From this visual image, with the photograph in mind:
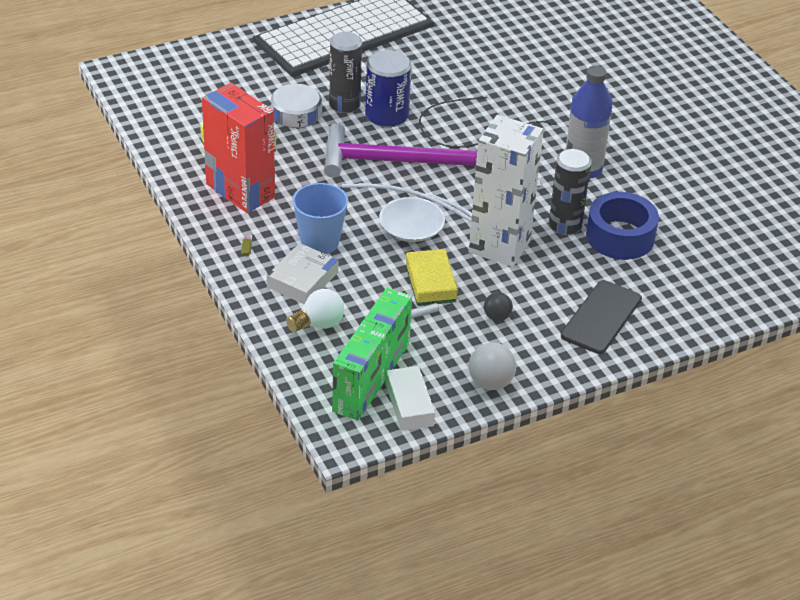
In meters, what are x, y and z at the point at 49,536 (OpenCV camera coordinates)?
(-0.624, 0.421, 3.039)

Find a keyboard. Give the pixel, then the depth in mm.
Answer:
(358, 16), 3058 mm

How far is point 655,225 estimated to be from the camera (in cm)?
260.8

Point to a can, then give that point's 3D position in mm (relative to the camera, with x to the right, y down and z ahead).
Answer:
[345,72], at (-90, -374, 2808)

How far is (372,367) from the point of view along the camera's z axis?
2.330 metres

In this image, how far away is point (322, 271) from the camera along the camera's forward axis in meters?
2.534

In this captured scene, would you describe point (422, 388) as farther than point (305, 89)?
No

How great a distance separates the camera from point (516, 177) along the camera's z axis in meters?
2.484

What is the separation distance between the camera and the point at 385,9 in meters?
3.078

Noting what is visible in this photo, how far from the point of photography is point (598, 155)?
2737 mm

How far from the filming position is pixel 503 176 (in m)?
2.493

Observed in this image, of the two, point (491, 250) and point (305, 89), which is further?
point (305, 89)

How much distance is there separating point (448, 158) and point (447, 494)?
70.4cm

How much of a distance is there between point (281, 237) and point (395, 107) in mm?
339

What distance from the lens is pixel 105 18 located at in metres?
4.259

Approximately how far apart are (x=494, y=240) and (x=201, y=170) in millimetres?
504

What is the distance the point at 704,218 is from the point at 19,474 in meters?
1.341

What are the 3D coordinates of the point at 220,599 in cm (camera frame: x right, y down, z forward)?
(-31.1, 51.8, 295.1)

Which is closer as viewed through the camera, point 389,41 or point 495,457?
point 389,41
